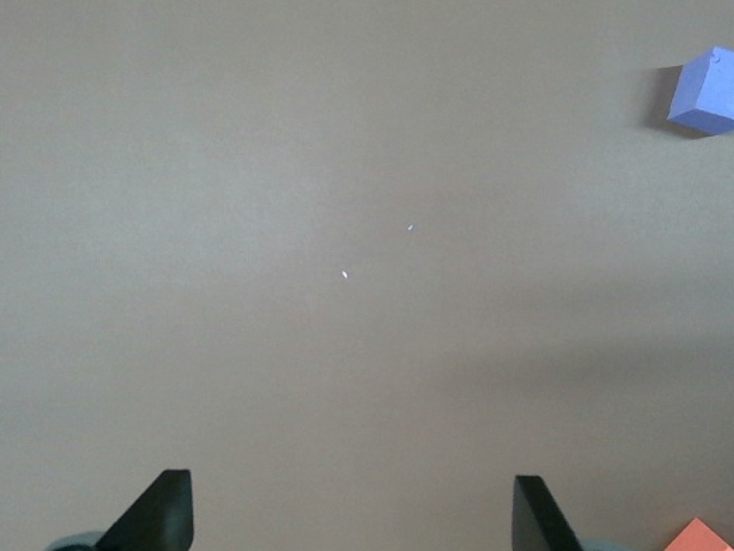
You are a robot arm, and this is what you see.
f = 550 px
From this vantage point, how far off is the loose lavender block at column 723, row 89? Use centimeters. 52.6 cm
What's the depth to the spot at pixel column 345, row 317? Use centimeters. 61.8 cm
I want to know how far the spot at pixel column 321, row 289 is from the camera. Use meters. 0.616 m
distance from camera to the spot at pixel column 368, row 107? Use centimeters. 60.2 cm
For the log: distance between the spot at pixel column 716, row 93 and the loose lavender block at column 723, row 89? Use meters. 0.008 m
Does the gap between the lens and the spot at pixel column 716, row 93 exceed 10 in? Yes
